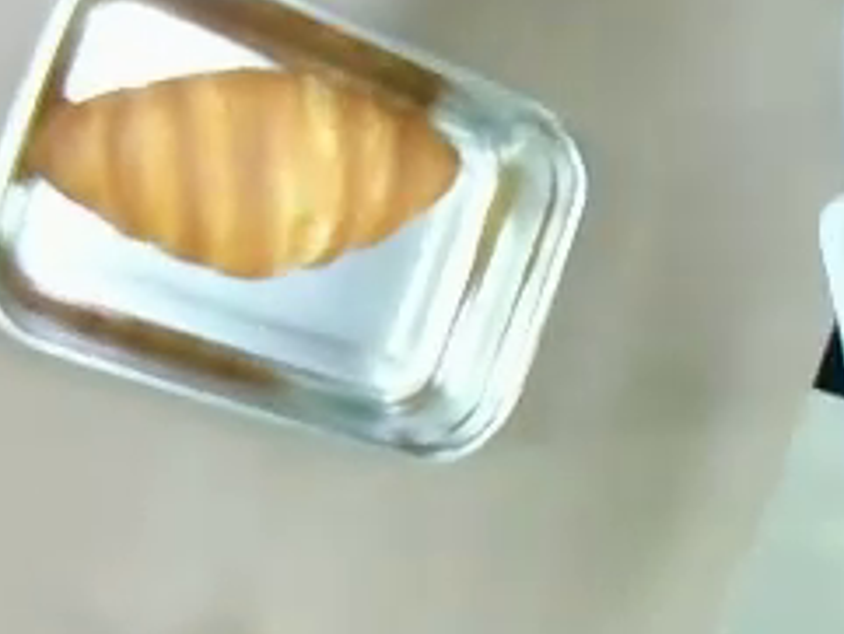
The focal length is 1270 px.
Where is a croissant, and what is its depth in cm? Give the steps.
Location: (250, 173)
Edge pixels: (243, 71), (243, 274)
Span in the image = 274 - 71 = 203 px
Actual span ~ 6.6 cm
Depth = focal length * actual span / span in the image = 1270 * 6.6 / 203 = 41.3 cm
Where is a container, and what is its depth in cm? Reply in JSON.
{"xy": [397, 348], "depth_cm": 47.0}
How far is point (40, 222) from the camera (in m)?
0.400
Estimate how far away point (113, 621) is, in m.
0.438
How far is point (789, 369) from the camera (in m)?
0.561
